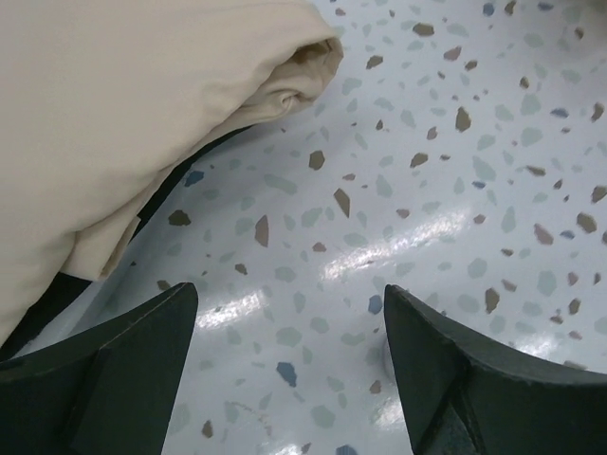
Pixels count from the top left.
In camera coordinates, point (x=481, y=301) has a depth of 30.3 cm.
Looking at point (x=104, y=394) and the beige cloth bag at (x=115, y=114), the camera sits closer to point (x=104, y=394).
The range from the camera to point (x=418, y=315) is 10.6 cm.
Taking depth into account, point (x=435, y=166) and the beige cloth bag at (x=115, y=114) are 25.7 cm apart.
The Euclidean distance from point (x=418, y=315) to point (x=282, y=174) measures 24.1 cm.
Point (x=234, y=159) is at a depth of 33.3 cm.
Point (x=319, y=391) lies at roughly 28.9 cm from the camera.
